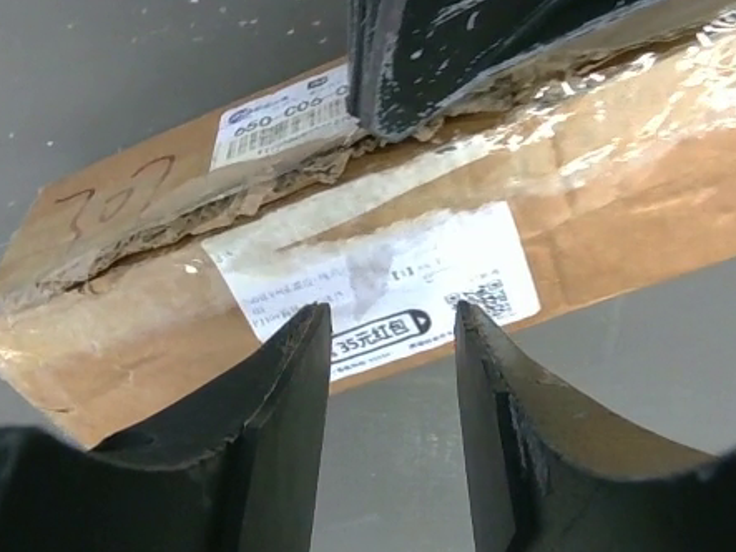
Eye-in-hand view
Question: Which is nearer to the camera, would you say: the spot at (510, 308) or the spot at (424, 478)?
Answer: the spot at (510, 308)

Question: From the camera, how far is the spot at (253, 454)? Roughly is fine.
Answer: 75mm

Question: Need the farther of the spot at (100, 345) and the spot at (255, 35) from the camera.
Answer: the spot at (255, 35)

